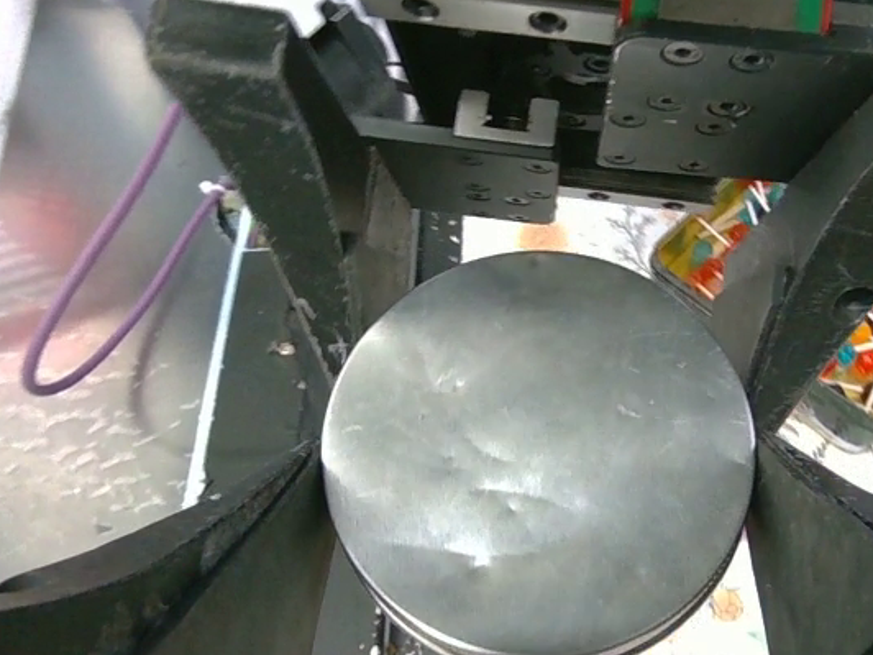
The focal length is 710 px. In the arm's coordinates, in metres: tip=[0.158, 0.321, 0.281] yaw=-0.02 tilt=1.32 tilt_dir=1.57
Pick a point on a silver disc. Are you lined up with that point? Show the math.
Silver disc: at (539, 427)
Where the gripper would land if lowered straight down: (539, 448)
Gap right in the image ≈ 0.002 m
Gap up in the image ≈ -0.002 m
Image right, in the arm's axes = (cos(yaw), sin(yaw)) = (cos(-0.02), sin(-0.02)) = (1.000, -0.020)
Image up, in the arm's axes = (-sin(yaw), cos(yaw)) = (0.020, 1.000)
Move = gap right * image right + gap up * image up = 0.002 * (1.000, -0.020) + (-0.002) * (0.020, 1.000) = (0.002, -0.002) m
New position = tip + move = (0.158, 0.321) + (0.002, -0.002) = (0.160, 0.319) m
Distance to move = sqrt(0.002^2 + (-0.002)^2) = 0.003 m
Lined up (within 0.02 m)? 0.003 < 0.02, so yes
